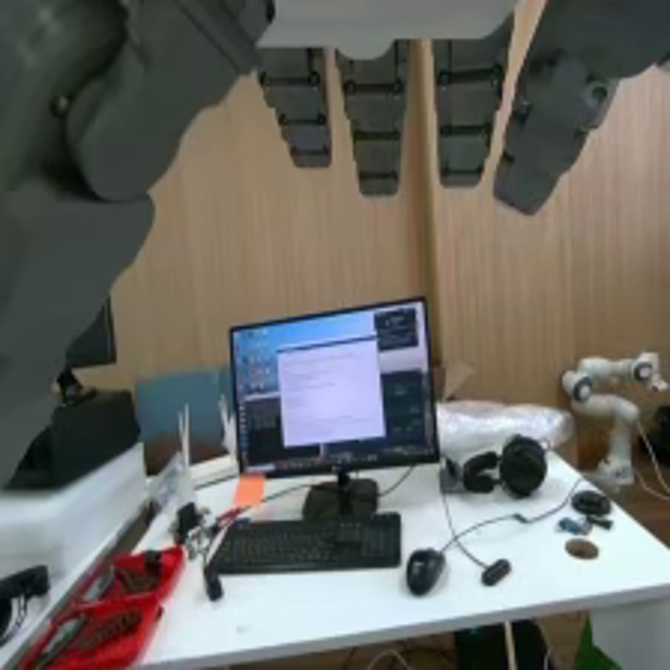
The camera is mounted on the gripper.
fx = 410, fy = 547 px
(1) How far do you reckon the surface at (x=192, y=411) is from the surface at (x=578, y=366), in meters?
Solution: 2.34 m.
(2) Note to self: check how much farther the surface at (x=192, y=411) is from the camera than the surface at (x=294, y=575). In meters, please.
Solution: 1.62 m.
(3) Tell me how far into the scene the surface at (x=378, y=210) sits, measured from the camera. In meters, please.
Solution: 2.63 m.
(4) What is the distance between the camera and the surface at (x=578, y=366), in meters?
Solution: 2.44 m.
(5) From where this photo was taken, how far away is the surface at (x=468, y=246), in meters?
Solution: 2.48 m.
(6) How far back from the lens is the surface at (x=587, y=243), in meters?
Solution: 2.56 m.
